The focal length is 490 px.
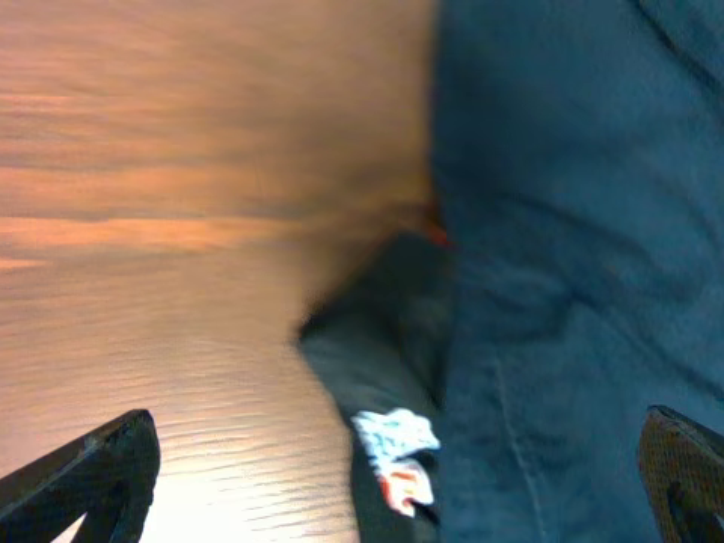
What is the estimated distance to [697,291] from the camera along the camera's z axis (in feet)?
0.841

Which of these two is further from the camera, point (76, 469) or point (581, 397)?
point (581, 397)

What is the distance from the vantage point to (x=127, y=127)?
0.843ft

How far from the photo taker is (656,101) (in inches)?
11.05

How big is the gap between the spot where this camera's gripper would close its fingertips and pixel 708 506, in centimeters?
5.3

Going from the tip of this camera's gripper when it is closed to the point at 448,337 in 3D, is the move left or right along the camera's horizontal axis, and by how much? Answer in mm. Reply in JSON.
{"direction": "right", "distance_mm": 34}

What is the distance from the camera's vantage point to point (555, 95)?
27.8cm

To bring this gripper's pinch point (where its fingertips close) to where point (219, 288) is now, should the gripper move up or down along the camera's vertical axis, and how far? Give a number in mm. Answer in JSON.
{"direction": "up", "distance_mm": 26}

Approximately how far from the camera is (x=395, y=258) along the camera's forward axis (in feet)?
0.760

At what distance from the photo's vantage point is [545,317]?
0.784ft

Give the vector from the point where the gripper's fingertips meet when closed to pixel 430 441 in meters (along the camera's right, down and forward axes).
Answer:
(0.025, 0.042, 0.124)

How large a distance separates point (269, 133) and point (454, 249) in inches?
4.56

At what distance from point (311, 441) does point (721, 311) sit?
0.755ft

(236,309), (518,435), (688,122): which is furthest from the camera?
(688,122)

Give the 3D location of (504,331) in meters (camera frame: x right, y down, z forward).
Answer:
(0.068, 0.028, 0.230)

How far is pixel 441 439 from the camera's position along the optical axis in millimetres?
218

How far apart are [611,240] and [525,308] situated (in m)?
0.071

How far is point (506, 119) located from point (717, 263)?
0.472 ft

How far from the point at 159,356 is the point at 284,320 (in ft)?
0.200

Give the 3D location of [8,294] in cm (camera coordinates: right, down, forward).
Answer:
(-16.6, 1.1, 23.9)

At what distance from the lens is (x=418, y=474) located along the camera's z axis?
0.220 meters

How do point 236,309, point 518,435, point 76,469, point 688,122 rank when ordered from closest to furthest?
point 76,469 → point 518,435 → point 236,309 → point 688,122

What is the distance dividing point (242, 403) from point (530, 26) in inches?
10.49

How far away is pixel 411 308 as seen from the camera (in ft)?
0.723

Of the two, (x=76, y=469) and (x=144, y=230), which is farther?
(x=144, y=230)

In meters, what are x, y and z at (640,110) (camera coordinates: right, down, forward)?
(0.166, -0.096, 0.279)

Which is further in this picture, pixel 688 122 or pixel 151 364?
pixel 688 122
